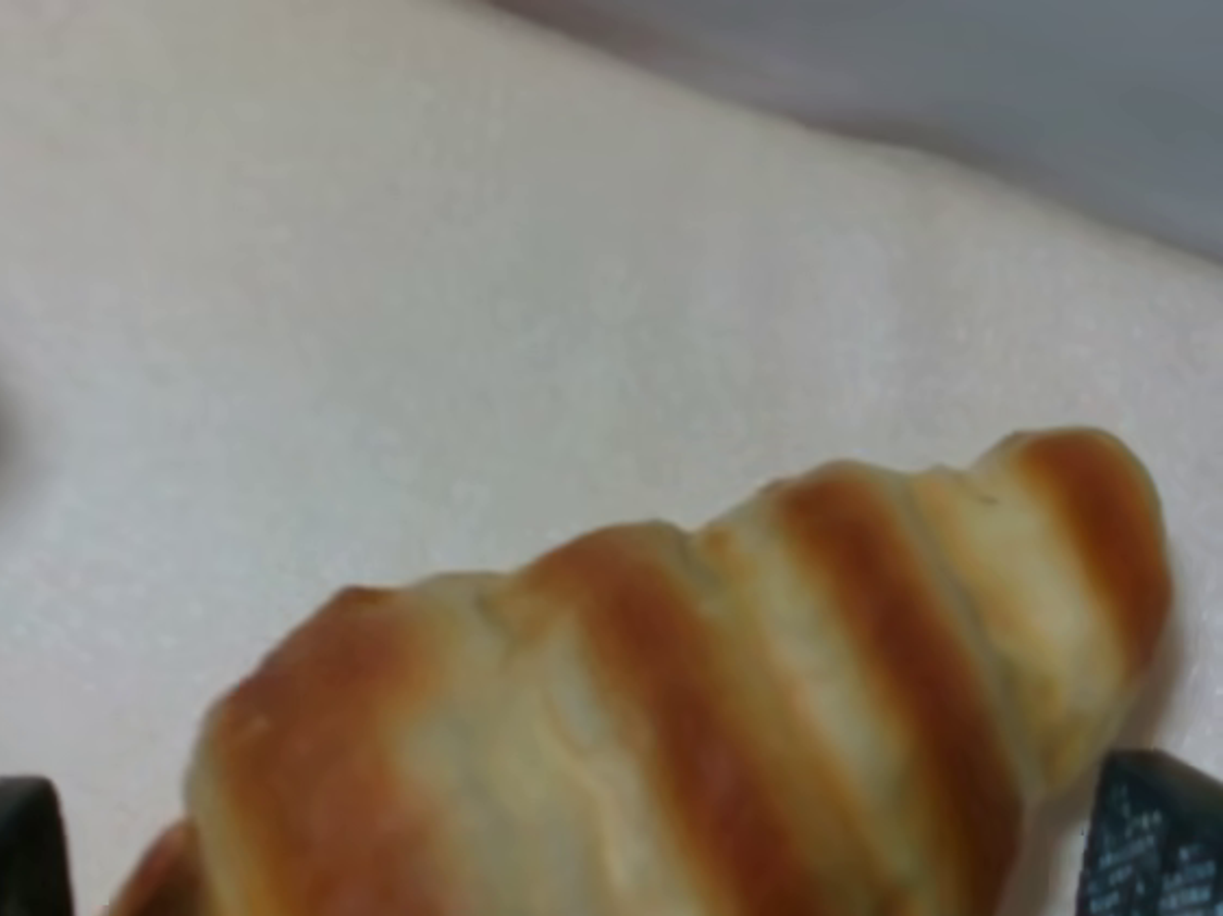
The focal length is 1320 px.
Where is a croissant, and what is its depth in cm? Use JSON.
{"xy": [682, 762], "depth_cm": 11.8}
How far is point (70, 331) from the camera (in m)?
0.185
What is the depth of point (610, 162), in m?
0.186
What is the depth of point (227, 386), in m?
0.181
